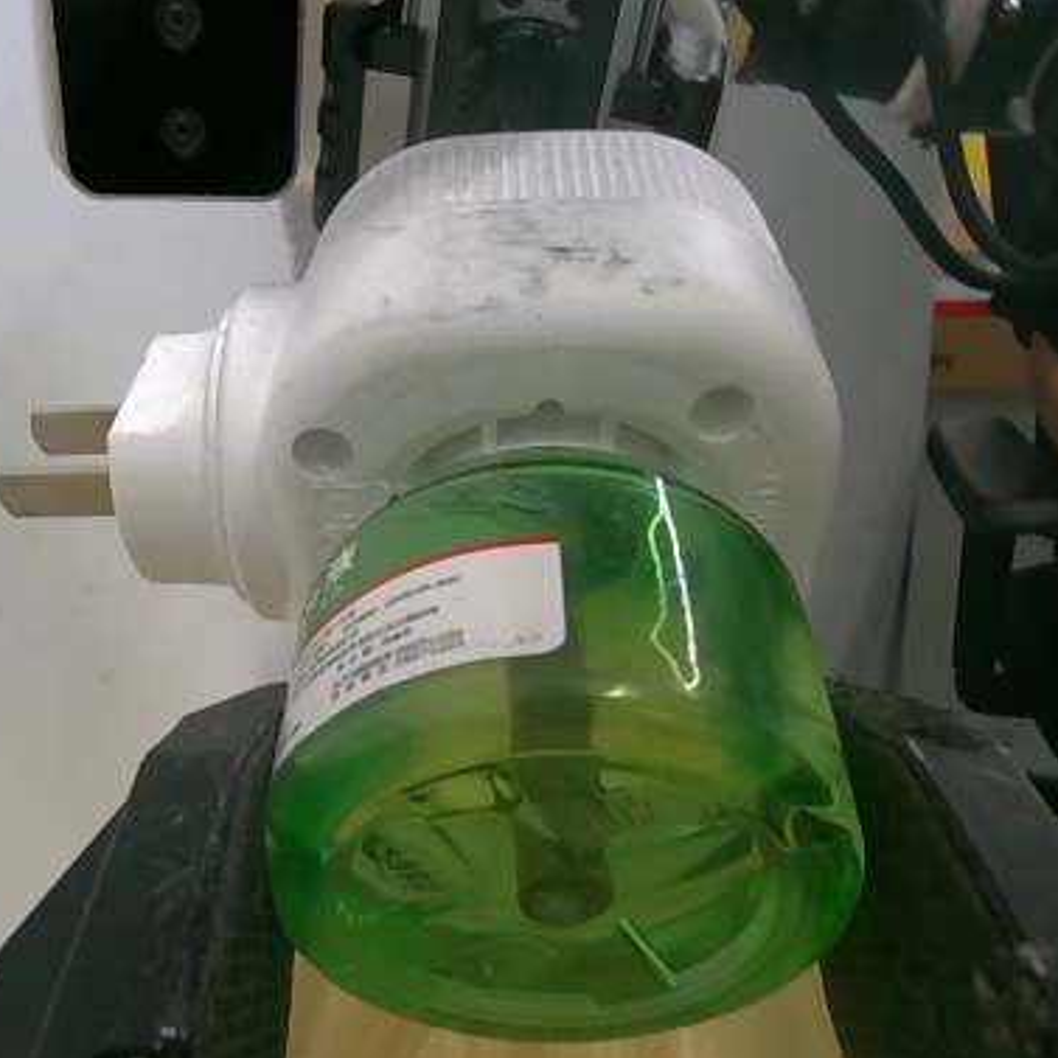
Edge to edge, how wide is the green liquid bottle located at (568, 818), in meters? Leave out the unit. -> 0.036
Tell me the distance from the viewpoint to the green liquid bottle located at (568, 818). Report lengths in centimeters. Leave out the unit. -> 7.1
